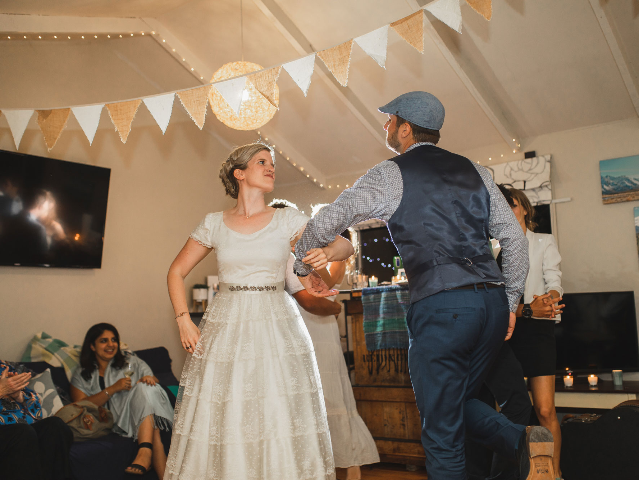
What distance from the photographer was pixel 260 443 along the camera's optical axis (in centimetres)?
182

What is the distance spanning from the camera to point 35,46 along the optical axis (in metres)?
4.63

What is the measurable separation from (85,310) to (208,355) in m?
3.27

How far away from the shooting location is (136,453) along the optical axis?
3.49m

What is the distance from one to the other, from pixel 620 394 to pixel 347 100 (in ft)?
11.4

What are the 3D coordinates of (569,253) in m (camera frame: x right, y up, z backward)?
(2.30, -0.12, -4.77)

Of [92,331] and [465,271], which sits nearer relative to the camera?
[465,271]

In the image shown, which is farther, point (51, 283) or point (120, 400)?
point (51, 283)

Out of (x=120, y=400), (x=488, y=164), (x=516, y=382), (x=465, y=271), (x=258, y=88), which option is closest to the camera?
(x=465, y=271)

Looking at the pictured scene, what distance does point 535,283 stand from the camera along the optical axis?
2.81 meters

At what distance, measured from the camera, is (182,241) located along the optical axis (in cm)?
576

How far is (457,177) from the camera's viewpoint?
5.94ft

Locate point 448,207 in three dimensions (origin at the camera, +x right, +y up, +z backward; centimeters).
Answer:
(44, 11, -176)

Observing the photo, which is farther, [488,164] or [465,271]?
[488,164]

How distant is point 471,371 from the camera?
1.87 m

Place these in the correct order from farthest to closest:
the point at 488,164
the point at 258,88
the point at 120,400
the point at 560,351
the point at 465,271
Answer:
the point at 488,164 → the point at 560,351 → the point at 120,400 → the point at 258,88 → the point at 465,271

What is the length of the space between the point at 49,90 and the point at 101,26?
0.74m

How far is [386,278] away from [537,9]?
10.2 ft

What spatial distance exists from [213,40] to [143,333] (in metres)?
2.98

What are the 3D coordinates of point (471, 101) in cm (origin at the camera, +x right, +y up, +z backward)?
(139, 126, -475)

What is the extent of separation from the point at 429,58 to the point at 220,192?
305cm

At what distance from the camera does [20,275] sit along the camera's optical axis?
436 cm

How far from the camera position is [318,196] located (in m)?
6.59
